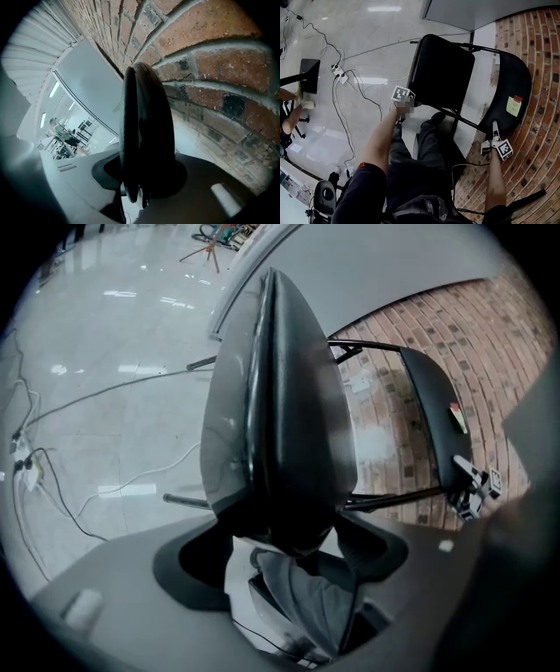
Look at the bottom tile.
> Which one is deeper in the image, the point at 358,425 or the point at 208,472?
the point at 358,425
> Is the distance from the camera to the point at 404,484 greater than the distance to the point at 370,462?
no
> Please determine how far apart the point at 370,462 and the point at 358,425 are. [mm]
approximately 145 mm
